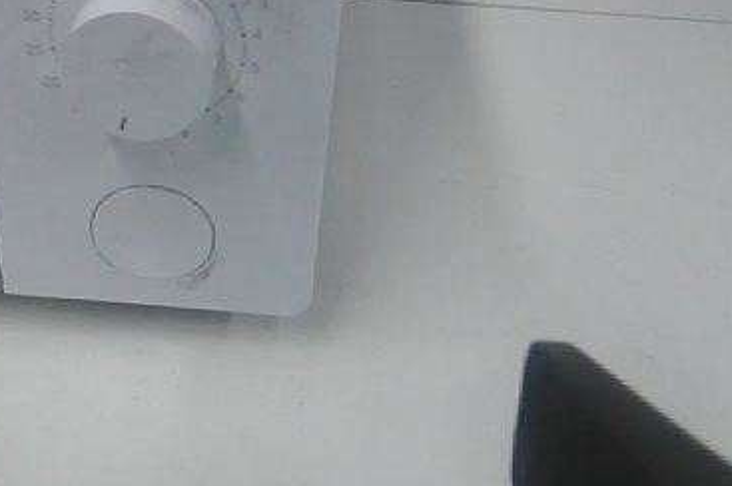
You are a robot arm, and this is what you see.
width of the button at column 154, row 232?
3.5 cm.
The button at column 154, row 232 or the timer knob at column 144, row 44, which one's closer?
The timer knob.
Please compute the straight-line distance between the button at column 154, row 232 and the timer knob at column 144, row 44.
7.0 cm.
